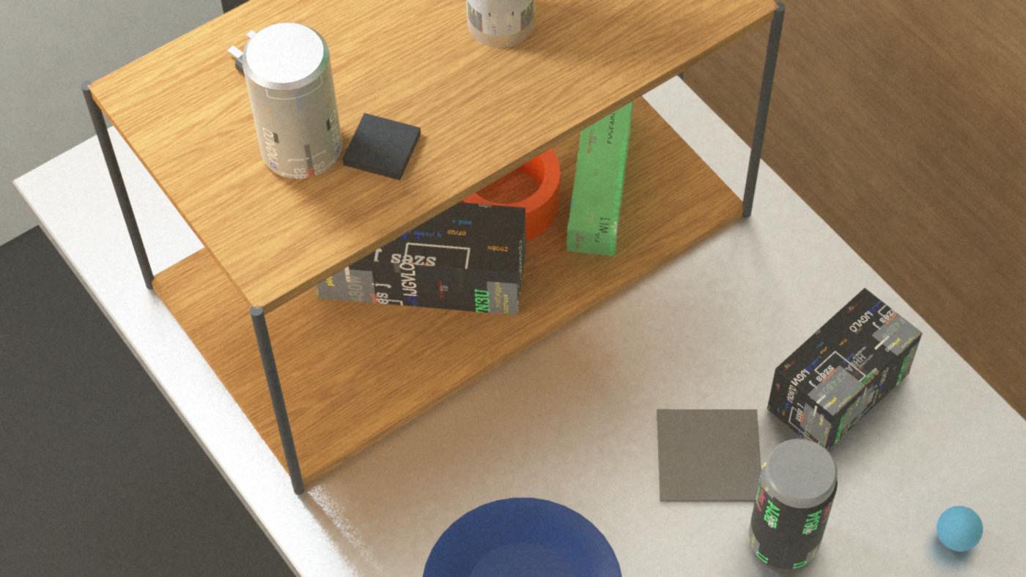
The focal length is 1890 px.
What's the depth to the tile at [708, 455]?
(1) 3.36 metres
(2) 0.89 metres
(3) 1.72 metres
(3)
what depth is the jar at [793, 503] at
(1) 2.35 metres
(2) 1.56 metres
(2)
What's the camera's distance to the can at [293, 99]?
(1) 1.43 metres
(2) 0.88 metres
(1)
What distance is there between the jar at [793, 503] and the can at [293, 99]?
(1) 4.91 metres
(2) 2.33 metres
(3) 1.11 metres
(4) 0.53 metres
(4)
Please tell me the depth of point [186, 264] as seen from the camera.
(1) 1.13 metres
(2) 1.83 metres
(2)
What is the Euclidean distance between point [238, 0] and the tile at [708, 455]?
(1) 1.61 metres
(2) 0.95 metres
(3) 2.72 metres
(1)
